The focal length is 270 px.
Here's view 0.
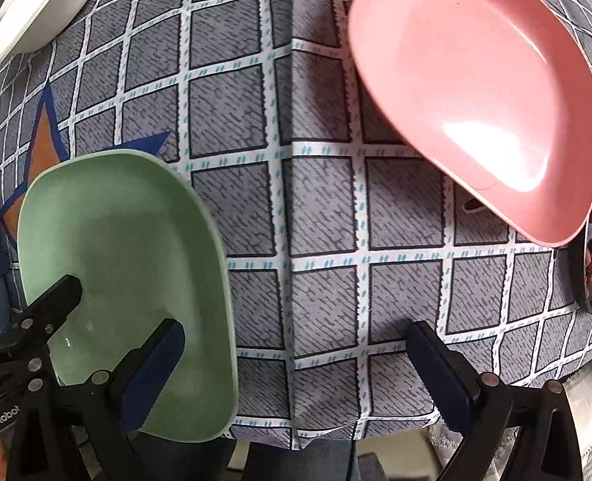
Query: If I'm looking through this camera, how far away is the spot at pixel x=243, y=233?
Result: 11.7 cm.
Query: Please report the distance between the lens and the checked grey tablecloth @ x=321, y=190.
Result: 10.4 cm.
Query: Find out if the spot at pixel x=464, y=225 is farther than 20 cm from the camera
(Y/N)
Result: N.
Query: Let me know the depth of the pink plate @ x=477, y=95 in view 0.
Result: 8.8 cm.
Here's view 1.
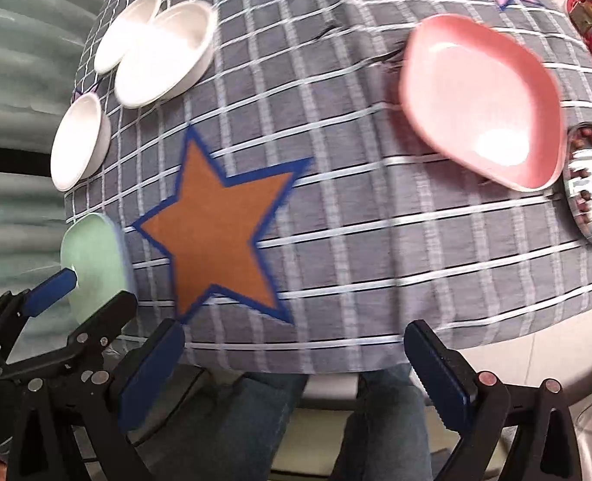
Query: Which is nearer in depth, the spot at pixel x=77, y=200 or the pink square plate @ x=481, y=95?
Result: The pink square plate @ x=481, y=95.
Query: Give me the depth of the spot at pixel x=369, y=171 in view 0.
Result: 10.3 cm.
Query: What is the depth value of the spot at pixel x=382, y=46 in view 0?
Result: 8.4 cm.
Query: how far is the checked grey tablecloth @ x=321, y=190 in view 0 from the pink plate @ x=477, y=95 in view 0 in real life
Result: 8.9 cm.
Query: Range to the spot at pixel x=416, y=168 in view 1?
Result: 17.3 cm.
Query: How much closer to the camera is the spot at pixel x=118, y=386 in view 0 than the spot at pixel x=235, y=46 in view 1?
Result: 14.5 cm.
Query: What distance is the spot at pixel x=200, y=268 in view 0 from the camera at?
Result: 11.3 cm.
